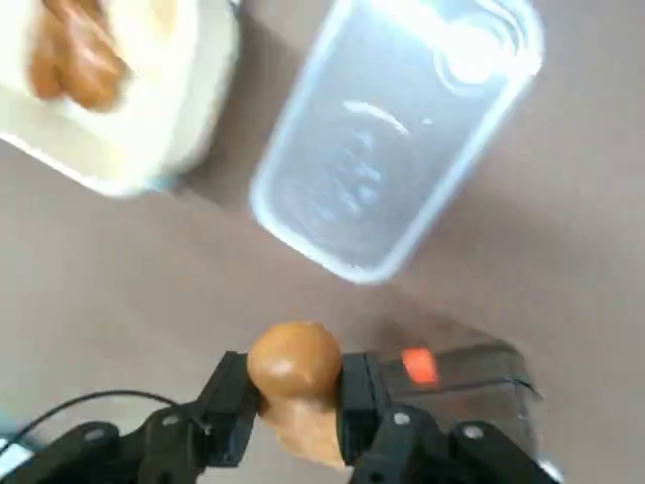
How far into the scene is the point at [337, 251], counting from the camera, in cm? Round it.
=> ~27 cm
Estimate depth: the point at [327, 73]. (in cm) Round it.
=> ~24 cm
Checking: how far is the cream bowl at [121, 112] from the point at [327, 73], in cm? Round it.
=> ~13 cm
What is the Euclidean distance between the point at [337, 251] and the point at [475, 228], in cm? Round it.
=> ~9 cm
